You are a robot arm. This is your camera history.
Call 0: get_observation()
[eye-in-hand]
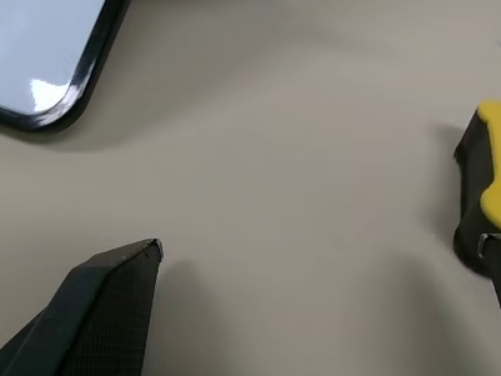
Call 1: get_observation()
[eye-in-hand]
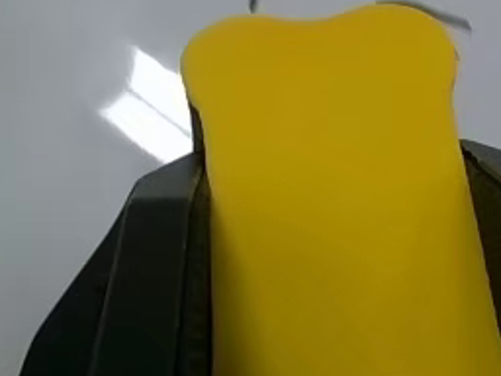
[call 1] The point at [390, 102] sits 9.5 centimeters from the camera.
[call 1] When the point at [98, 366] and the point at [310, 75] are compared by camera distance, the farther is the point at [310, 75].
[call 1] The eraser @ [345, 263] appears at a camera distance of 8.5 centimeters.
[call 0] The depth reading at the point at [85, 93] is 14.8 centimeters.
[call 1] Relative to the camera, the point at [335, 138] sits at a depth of 9.2 centimeters.
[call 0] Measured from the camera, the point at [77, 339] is 6.3 centimeters away.
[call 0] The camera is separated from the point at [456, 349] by 11.5 centimeters.
